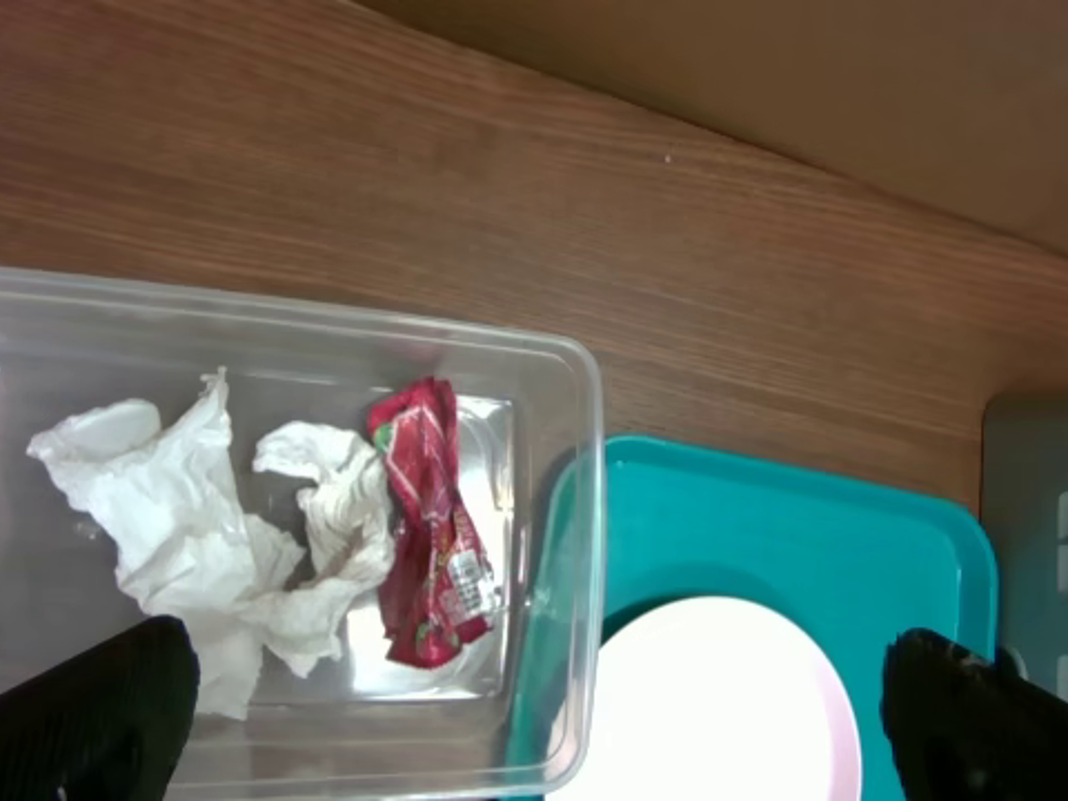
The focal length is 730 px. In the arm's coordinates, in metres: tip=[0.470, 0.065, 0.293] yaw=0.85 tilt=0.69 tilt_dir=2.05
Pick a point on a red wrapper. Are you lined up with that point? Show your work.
Red wrapper: at (439, 588)
Where the gripper would land if lowered vertically: (386, 565)
Error right in the picture ≈ 0.025 m
Error up in the picture ≈ -0.010 m
Picture right, in the arm's axes = (cos(yaw), sin(yaw)) = (cos(0.85), sin(0.85)) = (0.660, 0.751)
Picture up, in the arm's axes = (-sin(yaw), cos(yaw)) = (-0.751, 0.660)
Move = error right × picture right + error up × picture up = 0.025 × (0.660, 0.751) + (-0.010) × (-0.751, 0.660) = (0.024, 0.012) m
Target = tip + move = (0.470, 0.065) + (0.024, 0.012) = (0.494, 0.077) m
Length of the move = √(0.024² + 0.012²) = 0.027 m
Lined up (within 0.02 m)? 0.027 ≥ 0.02, so no
